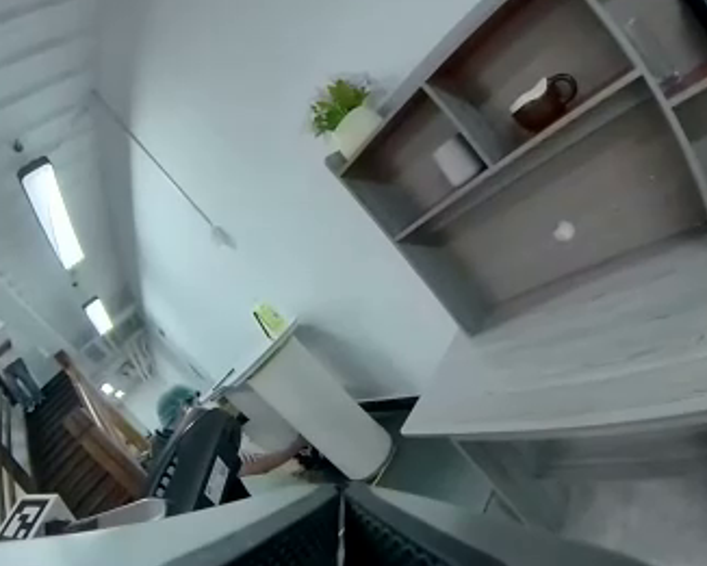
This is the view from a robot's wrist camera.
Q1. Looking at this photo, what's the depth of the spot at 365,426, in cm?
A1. 141

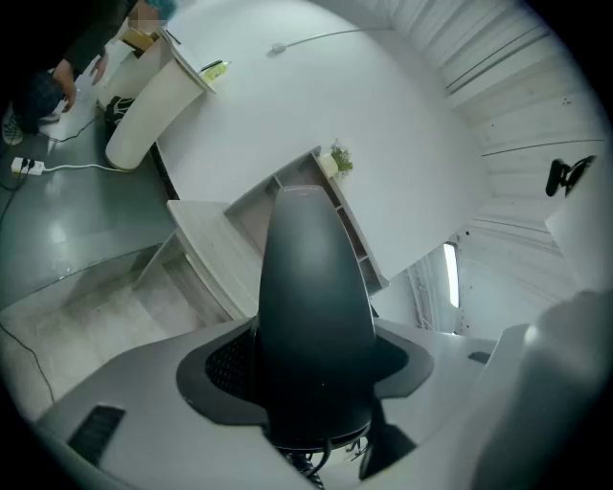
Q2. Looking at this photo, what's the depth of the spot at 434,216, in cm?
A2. 83

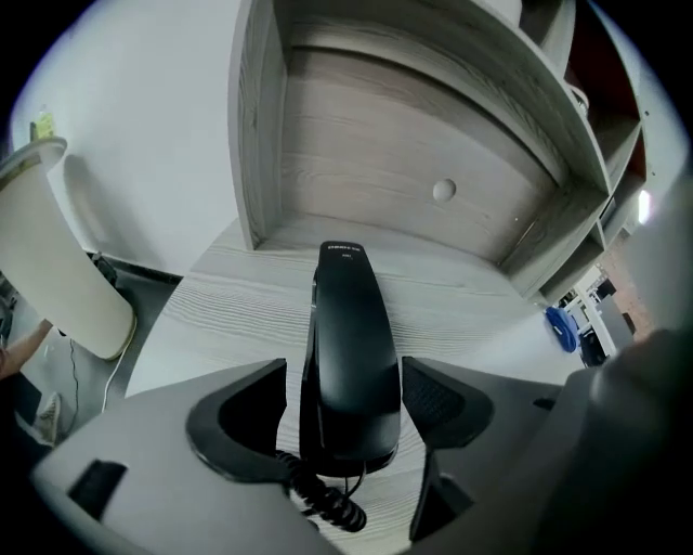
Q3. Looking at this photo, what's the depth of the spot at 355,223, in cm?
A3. 31

